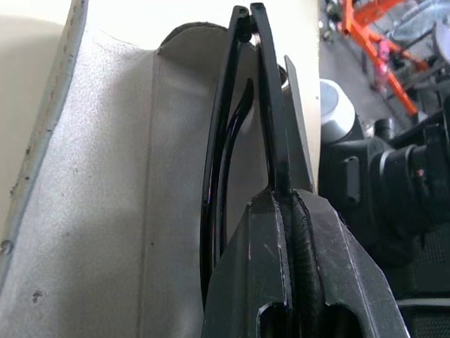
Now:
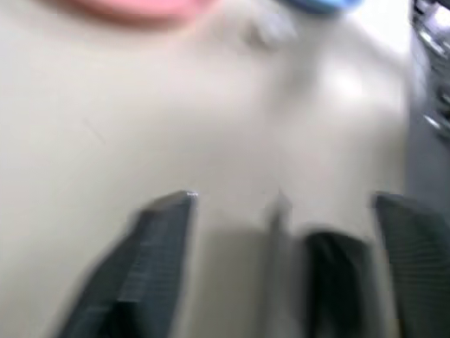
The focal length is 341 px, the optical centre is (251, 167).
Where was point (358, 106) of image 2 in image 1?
out of view
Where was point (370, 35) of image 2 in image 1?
out of view
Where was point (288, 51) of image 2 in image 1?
out of view
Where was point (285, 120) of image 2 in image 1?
out of view
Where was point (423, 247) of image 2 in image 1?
on the gripper
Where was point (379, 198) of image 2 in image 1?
on the gripper
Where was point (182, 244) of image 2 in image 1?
on the gripper
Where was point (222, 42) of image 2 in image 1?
out of view
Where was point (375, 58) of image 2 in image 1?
out of view
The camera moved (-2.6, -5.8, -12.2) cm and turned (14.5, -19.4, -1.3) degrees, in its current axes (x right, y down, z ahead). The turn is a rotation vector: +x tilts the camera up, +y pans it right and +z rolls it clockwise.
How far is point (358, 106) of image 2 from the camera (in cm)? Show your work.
Same point in image 1: out of view, so can't triangulate
Depth ≈ 38.6 cm
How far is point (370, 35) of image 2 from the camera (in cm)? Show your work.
Same point in image 1: out of view, so can't triangulate
Depth ≈ 48.9 cm
